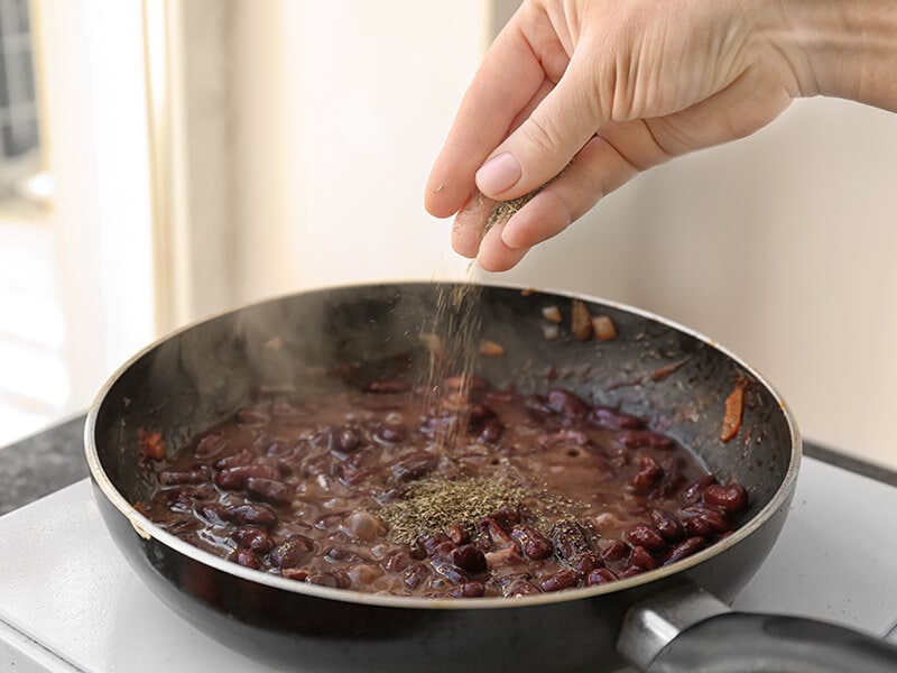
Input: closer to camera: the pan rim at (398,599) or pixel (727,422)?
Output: The pan rim at (398,599)
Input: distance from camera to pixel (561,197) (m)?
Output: 0.794m
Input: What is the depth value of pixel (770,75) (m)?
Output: 0.757m
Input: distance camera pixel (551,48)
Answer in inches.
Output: 31.8in
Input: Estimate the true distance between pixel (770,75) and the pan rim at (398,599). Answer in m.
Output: 0.317m
